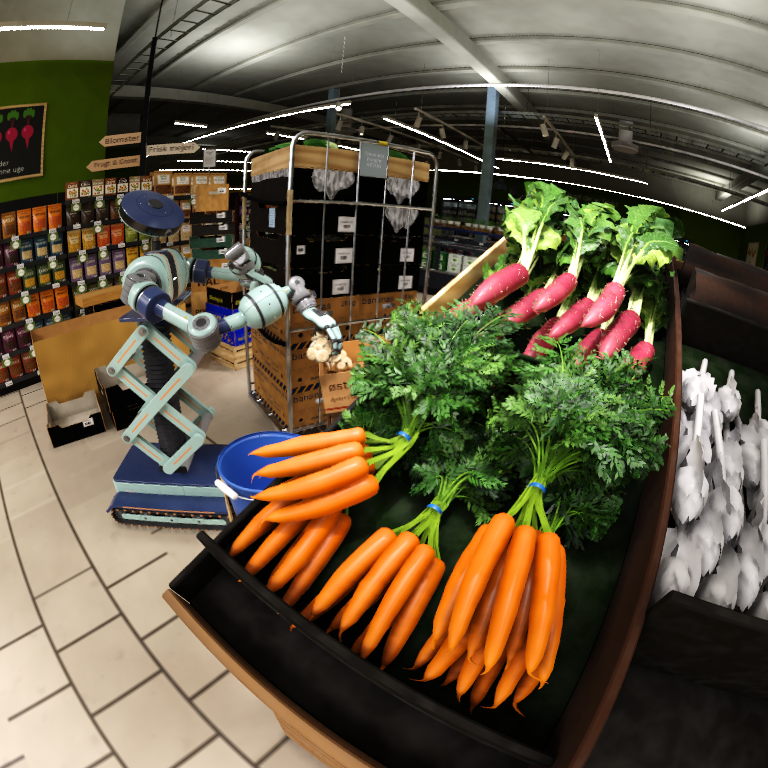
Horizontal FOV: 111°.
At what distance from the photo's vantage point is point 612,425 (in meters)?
0.430

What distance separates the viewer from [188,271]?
1.464 m

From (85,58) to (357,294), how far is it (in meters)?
4.463

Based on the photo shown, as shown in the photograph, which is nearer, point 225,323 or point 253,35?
point 225,323

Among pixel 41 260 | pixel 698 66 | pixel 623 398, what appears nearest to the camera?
pixel 623 398

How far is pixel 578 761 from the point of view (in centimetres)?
19.8

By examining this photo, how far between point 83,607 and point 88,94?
4849 mm

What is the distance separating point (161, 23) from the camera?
10.779 feet

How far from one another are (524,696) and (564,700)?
0.189 feet

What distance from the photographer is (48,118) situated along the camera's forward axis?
2.435 m

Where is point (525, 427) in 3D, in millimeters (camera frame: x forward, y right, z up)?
(481, 180, -55)

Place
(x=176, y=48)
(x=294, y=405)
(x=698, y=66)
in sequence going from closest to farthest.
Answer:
(x=294, y=405) → (x=698, y=66) → (x=176, y=48)

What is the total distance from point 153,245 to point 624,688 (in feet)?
5.745

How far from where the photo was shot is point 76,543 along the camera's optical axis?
4.370 ft

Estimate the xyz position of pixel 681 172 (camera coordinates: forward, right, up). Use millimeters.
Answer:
(8680, 9269, 6590)

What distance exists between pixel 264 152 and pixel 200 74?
706.1 cm

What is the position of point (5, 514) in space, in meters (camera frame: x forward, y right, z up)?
(1.328, -1.990, -0.686)

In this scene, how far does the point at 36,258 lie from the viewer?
2.336m

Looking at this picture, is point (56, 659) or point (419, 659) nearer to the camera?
point (419, 659)

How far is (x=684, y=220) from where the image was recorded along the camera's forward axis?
10082mm

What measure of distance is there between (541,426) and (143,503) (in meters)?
1.694

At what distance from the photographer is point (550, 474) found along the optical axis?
0.465 m

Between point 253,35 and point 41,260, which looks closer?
point 41,260
